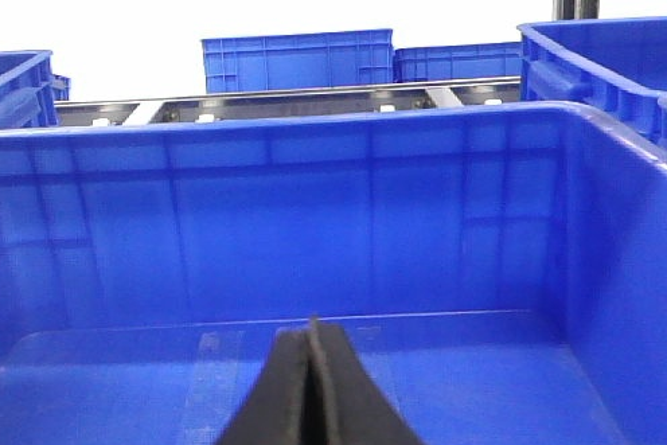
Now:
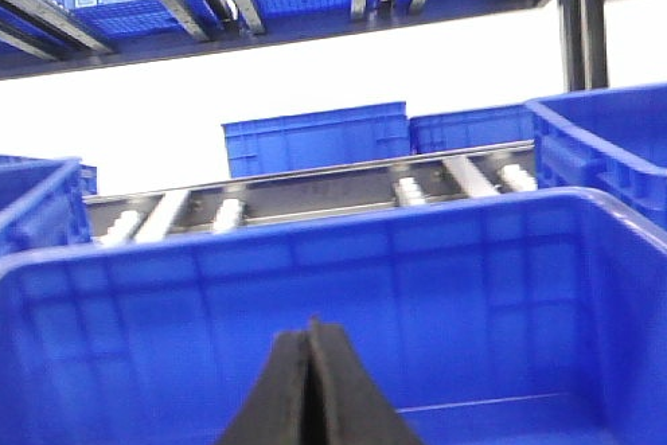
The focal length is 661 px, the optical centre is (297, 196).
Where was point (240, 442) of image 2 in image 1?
on the gripper
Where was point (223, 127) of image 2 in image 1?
[203, 42]
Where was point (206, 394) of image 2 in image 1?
[169, 289]
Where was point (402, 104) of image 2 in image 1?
[389, 32]
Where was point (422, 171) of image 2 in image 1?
[404, 100]
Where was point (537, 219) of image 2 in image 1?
[521, 132]
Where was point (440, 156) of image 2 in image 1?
[423, 86]
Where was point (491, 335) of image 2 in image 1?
[462, 248]
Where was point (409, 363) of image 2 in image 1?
[377, 271]
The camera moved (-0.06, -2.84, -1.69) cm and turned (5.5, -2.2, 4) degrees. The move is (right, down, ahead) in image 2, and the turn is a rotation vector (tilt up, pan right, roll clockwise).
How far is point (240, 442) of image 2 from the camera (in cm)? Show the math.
Same point in image 1: it moves with the camera, so can't triangulate
Estimated depth ~ 7.8 cm
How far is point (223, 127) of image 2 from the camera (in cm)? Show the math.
Same point in image 1: (203, 42)
Lens distortion: small
Corrected for the turn = (203, 42) rotated by (-5.5, 2.2, -4) degrees = (222, 114)
Shift in y = 114 - 127 = -13 px
Pixels from centre = 114 - 196 = -82 px
Depth = (focal length * move down - pixels from centre * move ahead) / shift = (661 * (-2.84) - (-82) * (-1.69)) / (-13) = (-1877.24 - 138.58) / (-13) = -2015.82 / (-13) = 155.1 cm
